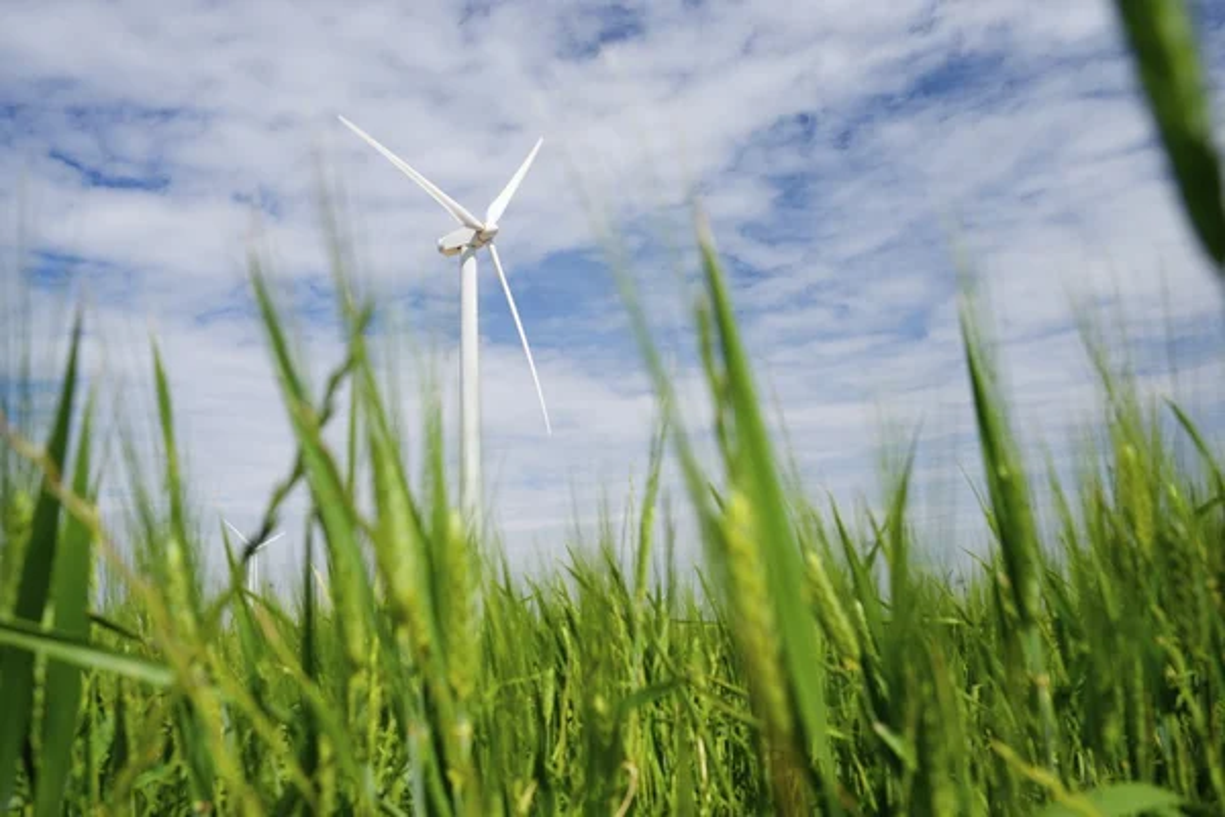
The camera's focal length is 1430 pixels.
Estimate the blurred grass blade at (76, 628)'s real width, not how big it looks in the image. [mm] No need to be exact. Use a full sentence.

A grasp on the blurred grass blade at (76, 628) requires a jaw opening of about 12 millimetres.

